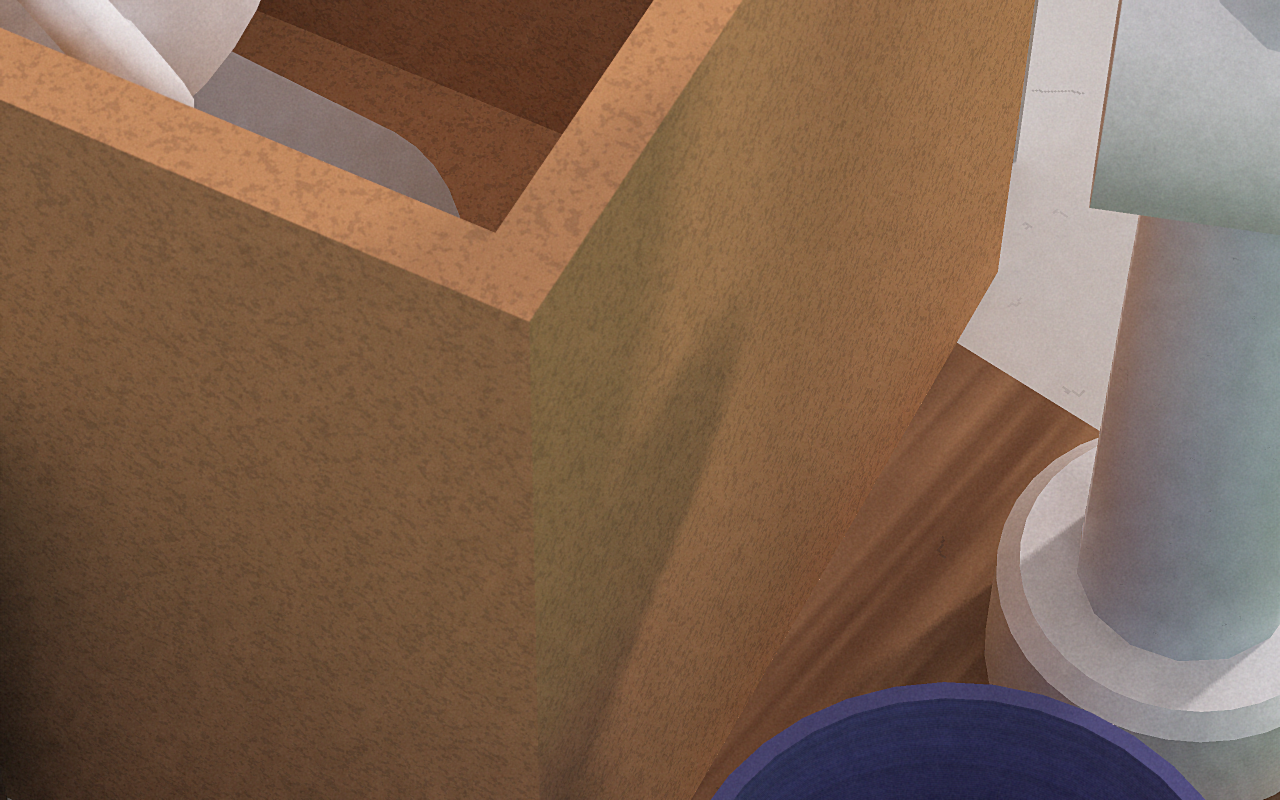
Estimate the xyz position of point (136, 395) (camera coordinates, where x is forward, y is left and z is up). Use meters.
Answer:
(0.606, 0.077, 0.001)

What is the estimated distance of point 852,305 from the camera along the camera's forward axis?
712 millimetres

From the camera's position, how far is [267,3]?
853 mm

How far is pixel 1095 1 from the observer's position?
34.08 inches

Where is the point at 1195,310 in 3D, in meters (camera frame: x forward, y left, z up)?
(0.646, -0.090, 0.015)

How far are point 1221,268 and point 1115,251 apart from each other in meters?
0.192

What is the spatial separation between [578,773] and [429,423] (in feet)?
0.357

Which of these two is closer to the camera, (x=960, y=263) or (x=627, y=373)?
(x=627, y=373)

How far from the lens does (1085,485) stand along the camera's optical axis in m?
0.748

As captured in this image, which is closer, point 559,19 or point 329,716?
point 329,716

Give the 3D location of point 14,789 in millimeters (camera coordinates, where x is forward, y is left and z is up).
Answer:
(742, 117, -73)

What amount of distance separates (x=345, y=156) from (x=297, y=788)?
0.371 feet

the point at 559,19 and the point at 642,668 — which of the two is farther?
the point at 559,19

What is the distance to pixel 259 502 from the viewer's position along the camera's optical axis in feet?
2.010

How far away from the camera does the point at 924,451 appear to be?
31.29 inches

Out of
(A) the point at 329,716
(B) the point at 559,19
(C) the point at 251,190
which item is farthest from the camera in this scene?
(B) the point at 559,19

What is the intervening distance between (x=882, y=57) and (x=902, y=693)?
0.352ft

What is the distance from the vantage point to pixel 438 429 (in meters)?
0.571

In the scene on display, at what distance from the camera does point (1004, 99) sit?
2.500 feet

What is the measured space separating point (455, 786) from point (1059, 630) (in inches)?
5.23

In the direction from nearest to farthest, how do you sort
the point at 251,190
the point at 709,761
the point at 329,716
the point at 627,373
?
1. the point at 251,190
2. the point at 627,373
3. the point at 329,716
4. the point at 709,761

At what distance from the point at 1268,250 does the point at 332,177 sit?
16.0cm

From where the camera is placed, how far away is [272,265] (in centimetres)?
55.9
